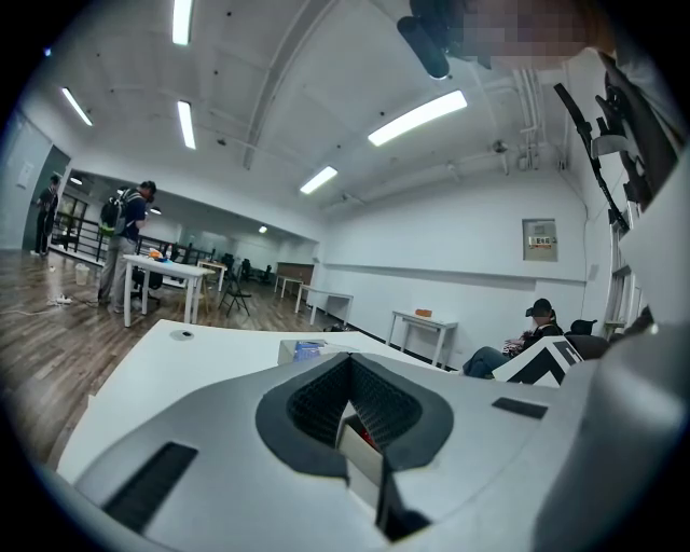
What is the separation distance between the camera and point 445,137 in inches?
67.78

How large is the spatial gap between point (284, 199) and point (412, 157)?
336.1 centimetres

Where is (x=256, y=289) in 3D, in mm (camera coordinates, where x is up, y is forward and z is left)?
(-590, 5587, 3419)

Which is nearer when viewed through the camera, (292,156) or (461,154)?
(461,154)

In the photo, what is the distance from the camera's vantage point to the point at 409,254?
2764mm

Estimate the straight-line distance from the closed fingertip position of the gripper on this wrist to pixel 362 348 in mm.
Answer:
521

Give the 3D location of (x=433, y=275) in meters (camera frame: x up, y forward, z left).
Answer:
(-0.029, 2.449, -1.380)

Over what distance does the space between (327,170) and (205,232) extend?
4.89 m

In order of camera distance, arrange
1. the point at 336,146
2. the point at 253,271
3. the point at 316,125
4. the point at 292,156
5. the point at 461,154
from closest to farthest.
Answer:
the point at 461,154 < the point at 316,125 < the point at 336,146 < the point at 292,156 < the point at 253,271

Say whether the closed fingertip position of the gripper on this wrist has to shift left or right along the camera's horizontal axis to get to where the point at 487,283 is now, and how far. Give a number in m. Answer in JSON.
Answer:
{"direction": "right", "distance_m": 1.885}

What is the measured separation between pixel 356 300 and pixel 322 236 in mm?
2373

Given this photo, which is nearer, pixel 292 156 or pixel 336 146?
pixel 336 146

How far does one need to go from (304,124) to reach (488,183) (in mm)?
3096

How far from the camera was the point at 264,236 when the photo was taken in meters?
5.71

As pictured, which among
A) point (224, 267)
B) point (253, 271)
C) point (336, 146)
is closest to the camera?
point (336, 146)

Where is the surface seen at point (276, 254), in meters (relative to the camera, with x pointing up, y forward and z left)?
(0.726, 6.007, 2.771)

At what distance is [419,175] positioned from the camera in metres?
2.48

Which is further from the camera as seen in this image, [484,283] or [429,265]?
[429,265]

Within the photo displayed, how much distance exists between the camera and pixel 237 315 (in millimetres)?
2556

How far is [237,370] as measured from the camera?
0.876 feet

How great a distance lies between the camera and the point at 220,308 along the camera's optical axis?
8.293 ft

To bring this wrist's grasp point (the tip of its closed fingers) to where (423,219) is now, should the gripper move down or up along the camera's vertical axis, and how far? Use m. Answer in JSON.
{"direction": "up", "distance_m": 1.003}

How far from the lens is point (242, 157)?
3.08m

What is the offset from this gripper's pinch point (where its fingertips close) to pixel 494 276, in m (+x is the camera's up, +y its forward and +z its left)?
(0.014, 1.651, -1.956)

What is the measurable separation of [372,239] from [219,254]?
17.101 feet

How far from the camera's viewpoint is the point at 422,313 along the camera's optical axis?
83.49 inches

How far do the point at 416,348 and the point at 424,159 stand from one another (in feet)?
10.43
